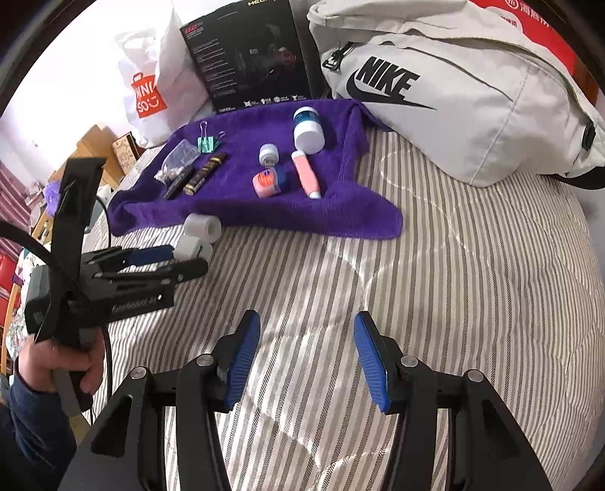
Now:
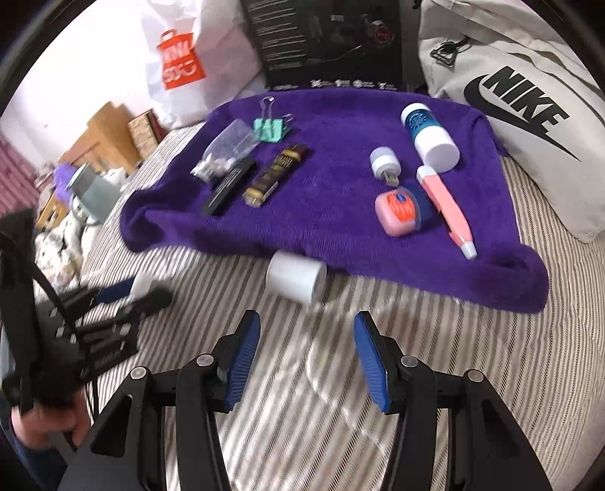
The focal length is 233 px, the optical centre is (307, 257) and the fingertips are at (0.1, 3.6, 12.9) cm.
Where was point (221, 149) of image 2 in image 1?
[173, 161]
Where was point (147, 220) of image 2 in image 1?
[125, 211]
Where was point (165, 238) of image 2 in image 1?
[136, 223]
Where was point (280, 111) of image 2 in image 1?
[216, 130]
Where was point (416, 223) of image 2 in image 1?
[275, 186]
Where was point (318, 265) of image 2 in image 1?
[209, 217]
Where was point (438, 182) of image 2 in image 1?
[302, 159]
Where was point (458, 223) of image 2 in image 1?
[308, 182]
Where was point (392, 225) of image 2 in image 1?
[259, 190]
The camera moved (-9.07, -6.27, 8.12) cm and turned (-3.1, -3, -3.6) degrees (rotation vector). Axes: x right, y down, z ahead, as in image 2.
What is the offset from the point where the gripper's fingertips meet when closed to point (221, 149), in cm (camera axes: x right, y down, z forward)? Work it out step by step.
In image 1: (173, 161)
Lens distortion: too large to triangulate
Depth: about 21.5 cm
Right of the camera: about -9.0 cm
Down from the camera: about -11.3 cm
From the fingertips = (right, down, depth) - fingertips = (-9.0, -11.3, 21.5) - (0.1, 3.6, 12.9) = (-9.1, -14.9, 8.6) cm
Is that point where the fingertips would close? no
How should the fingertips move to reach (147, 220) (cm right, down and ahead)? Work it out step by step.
In image 1: (125, 211)
Lens distortion: too large to triangulate
Depth: about 19.3 cm
Right of the camera: about -16.2 cm
Down from the camera: about -3.7 cm
From the fingertips = (right, down, depth) - fingertips = (-16.2, -3.7, 19.3) - (0.1, 3.6, 12.9) = (-16.3, -7.3, 6.4) cm
Is that point where the fingertips would close? no
